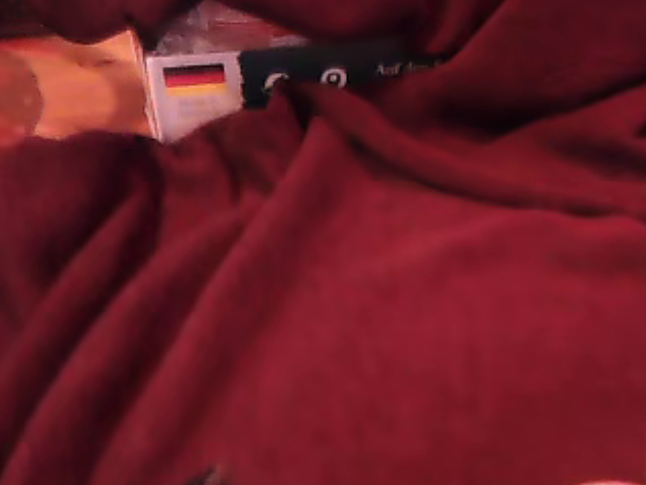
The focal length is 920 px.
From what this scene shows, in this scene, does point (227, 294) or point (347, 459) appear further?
point (227, 294)

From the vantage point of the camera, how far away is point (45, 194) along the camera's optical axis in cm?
37.6

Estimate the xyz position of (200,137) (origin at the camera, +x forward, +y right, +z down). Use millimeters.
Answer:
(438, -56, -48)

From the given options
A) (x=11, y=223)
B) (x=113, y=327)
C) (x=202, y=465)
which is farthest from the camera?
(x=11, y=223)

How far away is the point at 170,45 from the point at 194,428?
19.0cm

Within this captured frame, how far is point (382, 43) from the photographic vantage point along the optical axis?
431 mm

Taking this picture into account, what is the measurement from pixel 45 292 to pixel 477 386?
6.40 inches

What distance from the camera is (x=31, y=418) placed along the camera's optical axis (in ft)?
1.007

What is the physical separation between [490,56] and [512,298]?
125mm

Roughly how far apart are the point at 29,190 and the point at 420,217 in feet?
0.525

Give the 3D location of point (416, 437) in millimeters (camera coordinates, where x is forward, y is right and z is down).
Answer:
(311, 32, 67)

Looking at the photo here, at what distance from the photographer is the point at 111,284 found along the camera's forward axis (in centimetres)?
35.9

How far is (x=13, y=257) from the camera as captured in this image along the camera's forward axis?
360mm

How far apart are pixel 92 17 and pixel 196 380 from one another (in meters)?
0.195

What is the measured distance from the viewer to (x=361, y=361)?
1.116ft

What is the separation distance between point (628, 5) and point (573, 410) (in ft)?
0.673

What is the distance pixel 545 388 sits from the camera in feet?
1.078

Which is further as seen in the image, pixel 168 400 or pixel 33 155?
pixel 33 155

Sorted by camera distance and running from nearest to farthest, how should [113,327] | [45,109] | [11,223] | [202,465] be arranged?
1. [202,465]
2. [113,327]
3. [11,223]
4. [45,109]

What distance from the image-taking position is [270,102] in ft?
1.426

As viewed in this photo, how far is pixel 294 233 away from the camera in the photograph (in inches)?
15.31

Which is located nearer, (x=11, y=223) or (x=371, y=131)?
(x=11, y=223)

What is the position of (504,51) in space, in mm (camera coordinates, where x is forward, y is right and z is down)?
(426, 84, -89)
